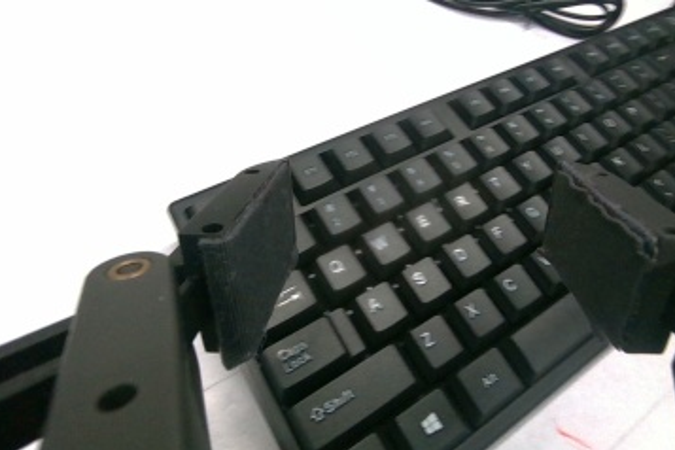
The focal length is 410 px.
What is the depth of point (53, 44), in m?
0.204
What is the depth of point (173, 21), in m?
0.224
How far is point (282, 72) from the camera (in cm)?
21.5
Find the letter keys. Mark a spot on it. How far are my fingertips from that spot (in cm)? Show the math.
Where the fingertips would meet: at (411, 209), depth ≈ 10.8 cm
Letter keys: at (428, 203), depth ≈ 16.0 cm
Forward = object depth - fingertip depth = 16.0 - 10.8 = 5.2 cm
Right of the fingertips ≈ 0.9 cm
Down from the fingertips ≈ -0.5 cm
Straight-line distance = √(forward² + right² + down²) = √(5.2² + 0.9² + (-0.5)²) = 5.3 cm
